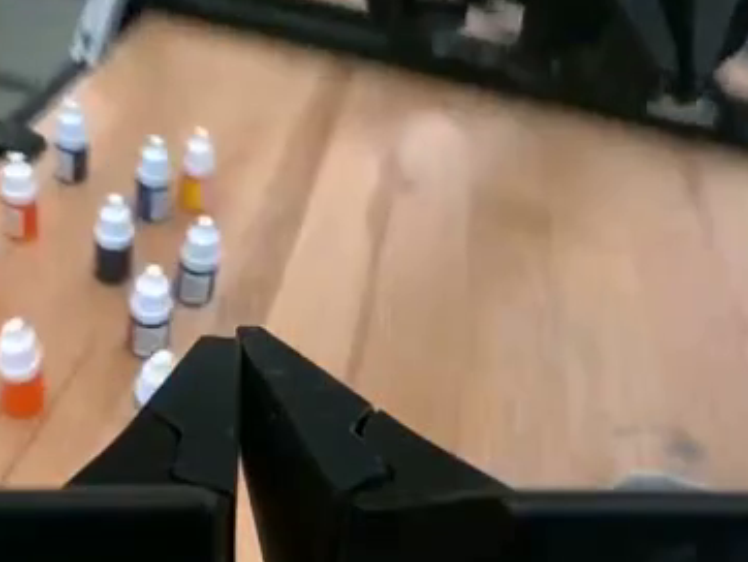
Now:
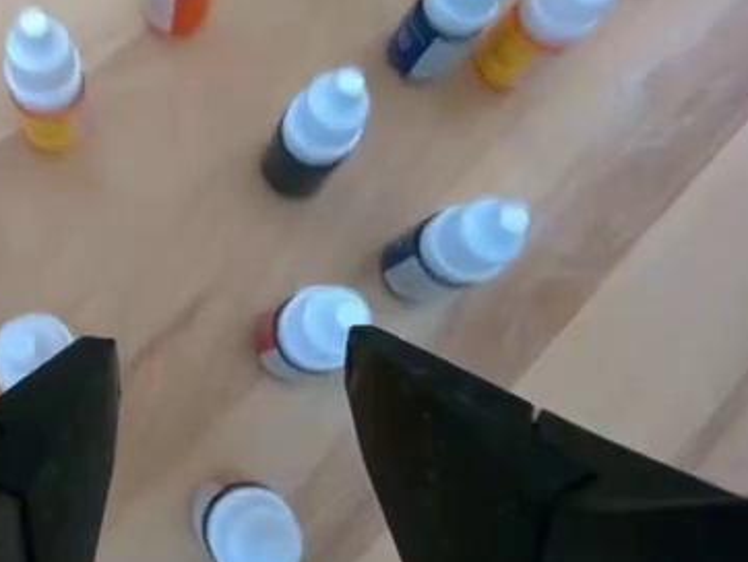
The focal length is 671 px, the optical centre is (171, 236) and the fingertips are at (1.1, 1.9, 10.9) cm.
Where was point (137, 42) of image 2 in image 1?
[6, 246]
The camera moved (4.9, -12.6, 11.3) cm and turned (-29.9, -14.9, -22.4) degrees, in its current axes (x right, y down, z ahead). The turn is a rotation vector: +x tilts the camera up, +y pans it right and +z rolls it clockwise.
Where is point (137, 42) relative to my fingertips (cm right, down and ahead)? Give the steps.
Same point in image 1: (6, 246)
Lens distortion: small
With the camera's turn undone = (6, 246) rotated by (29.9, 14.9, 22.4) degrees = (257, -164)
Disparity in y = -164 - 42 = -206 px
Pixels from centre = -164 - 236 = -400 px
Depth = (focal length · move down - pixels from centre · move ahead) / disparity = (671 · (-12.6) - (-400) · 11.3) / (-206) = (-8454.6 - (-4520)) / (-206) = -3934.6 / (-206) = 19.1 cm
Right of the camera = (x - centre x) · depth / focal length = (137 - 171) · 19.1 / 671 = -1.0 cm
Down from the camera = (y - centre y) · depth / focal length = (42 - 236) · 19.1 / 671 = -5.5 cm
From the fingertips = (right, down, depth) - fingertips = (-1.0, -5.5, 19.1) - (1.1, 1.9, 10.9) = (-2.1, -7.4, 8.2) cm
Between the fingers? no
